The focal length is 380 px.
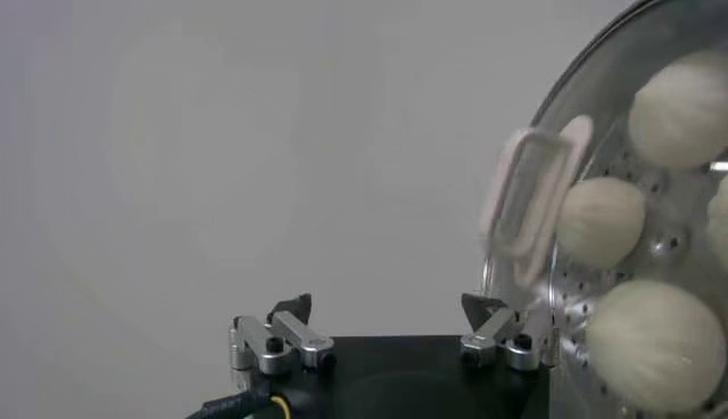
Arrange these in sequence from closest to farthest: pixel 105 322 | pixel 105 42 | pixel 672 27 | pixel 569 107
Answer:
pixel 672 27, pixel 569 107, pixel 105 42, pixel 105 322

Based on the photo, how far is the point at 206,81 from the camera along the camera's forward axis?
0.563 meters

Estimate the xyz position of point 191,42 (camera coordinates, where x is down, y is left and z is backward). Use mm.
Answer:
(-257, 257, -556)

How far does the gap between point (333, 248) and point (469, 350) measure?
44.9 cm

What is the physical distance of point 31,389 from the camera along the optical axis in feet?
2.017

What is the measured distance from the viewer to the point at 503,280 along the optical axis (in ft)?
1.270

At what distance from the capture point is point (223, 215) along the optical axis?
23.12 inches

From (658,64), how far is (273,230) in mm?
498

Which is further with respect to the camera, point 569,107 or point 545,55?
point 545,55

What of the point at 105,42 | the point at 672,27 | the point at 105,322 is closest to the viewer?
the point at 672,27

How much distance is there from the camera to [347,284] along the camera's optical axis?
601 millimetres

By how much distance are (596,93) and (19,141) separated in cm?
77.6

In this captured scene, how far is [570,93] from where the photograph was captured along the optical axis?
1.090 ft

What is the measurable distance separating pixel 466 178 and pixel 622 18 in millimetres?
327

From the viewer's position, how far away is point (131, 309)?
602 millimetres

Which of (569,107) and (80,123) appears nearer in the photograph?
(569,107)

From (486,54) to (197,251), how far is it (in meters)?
0.540

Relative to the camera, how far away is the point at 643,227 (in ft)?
0.941

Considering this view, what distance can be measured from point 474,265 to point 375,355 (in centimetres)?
47.3

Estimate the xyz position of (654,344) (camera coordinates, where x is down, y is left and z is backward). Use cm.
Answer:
(7.3, -16.6, -21.2)

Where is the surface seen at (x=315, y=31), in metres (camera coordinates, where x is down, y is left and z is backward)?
(-0.273, 0.072, -0.556)

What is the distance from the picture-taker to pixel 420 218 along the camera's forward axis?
0.591m

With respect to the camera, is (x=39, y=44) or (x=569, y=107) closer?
(x=569, y=107)
